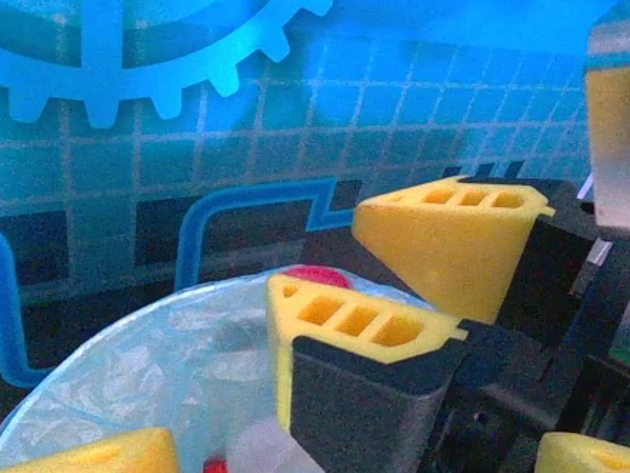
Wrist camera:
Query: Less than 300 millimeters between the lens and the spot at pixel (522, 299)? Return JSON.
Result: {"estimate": true}
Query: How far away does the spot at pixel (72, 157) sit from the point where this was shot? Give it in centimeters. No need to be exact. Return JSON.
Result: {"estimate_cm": 31}
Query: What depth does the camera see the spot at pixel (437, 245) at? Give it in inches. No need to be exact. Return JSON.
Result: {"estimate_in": 7}
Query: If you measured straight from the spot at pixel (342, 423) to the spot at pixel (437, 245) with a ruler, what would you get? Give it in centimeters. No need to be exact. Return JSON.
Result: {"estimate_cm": 7}
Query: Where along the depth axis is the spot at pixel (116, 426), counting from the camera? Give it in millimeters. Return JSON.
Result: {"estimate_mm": 250}
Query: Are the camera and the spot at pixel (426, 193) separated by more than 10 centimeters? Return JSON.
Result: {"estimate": true}
